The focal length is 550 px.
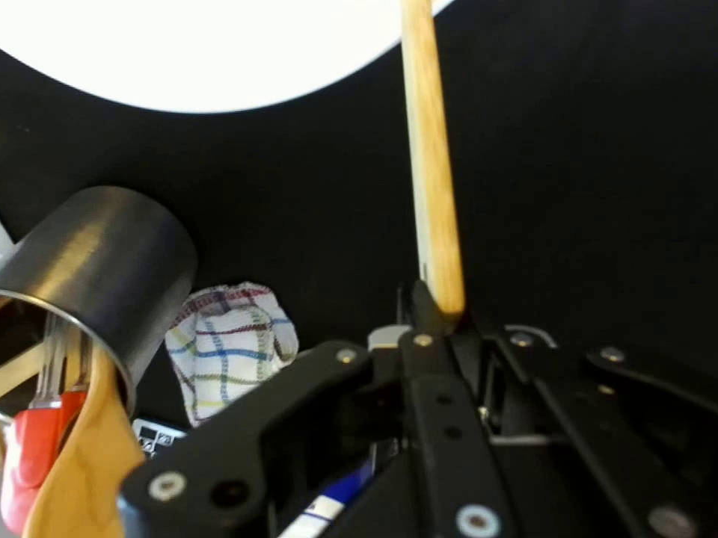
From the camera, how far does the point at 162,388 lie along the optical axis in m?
0.59

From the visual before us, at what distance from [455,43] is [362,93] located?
0.07 meters

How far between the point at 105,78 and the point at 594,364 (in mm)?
240

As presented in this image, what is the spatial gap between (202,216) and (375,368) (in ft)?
1.20

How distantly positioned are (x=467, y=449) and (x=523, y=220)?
0.36 meters

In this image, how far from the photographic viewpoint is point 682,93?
35.9 centimetres

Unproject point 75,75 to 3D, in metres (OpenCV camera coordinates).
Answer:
(-0.133, -0.090, 0.253)

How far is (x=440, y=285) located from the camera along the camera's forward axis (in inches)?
6.27

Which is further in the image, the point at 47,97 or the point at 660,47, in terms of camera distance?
the point at 47,97

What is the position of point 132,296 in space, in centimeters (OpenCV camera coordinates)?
(-16.1, 1.9, 38.6)

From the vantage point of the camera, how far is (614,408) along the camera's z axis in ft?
0.32

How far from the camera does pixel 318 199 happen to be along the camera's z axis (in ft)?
1.43

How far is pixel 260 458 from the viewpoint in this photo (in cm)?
9.2

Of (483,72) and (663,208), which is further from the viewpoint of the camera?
(663,208)

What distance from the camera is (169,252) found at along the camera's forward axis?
44.0 centimetres

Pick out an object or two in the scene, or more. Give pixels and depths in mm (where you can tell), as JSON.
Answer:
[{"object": "checked cloth", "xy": [230, 351], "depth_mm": 529}, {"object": "spoon", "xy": [431, 150], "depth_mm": 166}, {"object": "bowl", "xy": [200, 52]}]

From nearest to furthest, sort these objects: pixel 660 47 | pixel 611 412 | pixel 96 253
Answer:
pixel 611 412 < pixel 660 47 < pixel 96 253

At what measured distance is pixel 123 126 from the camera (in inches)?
16.52
